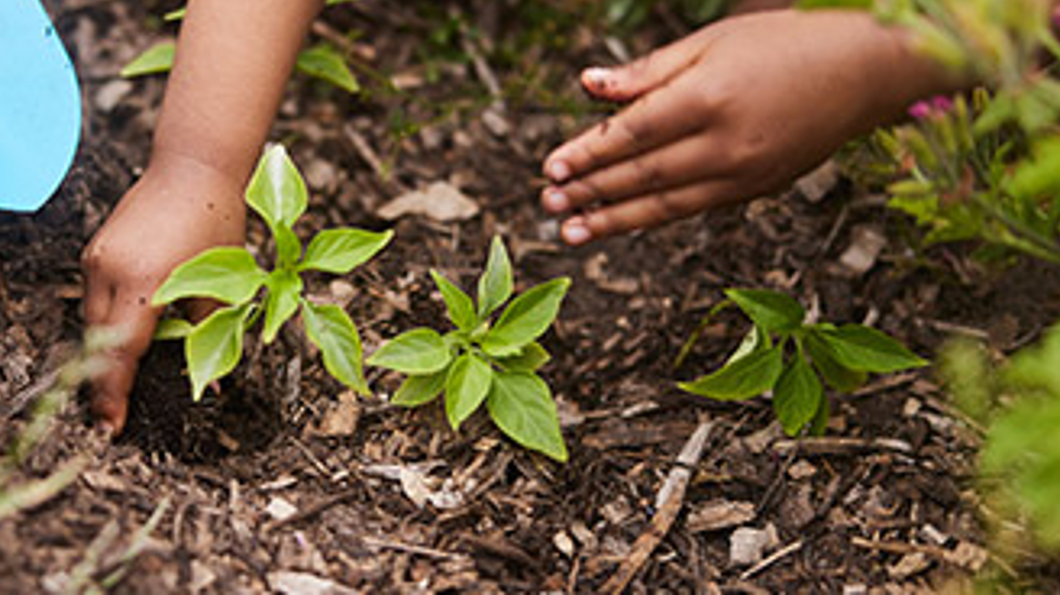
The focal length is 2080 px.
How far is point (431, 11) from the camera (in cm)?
93.6
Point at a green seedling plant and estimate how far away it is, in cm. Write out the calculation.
Pixel: (269, 286)
Opposite edges: (192, 396), (334, 227)
Span in pixels = √((334 - 192)² + (396 - 227)²) = 221 px
Physical span ≈ 7.0 cm
Depth = focal length · physical span / span in pixels = 2080 · 7.0 / 221 = 65.9 cm
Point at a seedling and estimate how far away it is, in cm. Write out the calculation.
Pixel: (796, 360)
Opposite edges: (683, 350), (922, 363)
Span in pixels = √((922 - 683)² + (363 - 350)²) = 239 px
Physical span ≈ 7.8 cm
Depth = focal length · physical span / span in pixels = 2080 · 7.8 / 239 = 67.9 cm
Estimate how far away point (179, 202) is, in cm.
69.1
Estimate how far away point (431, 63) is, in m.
0.909
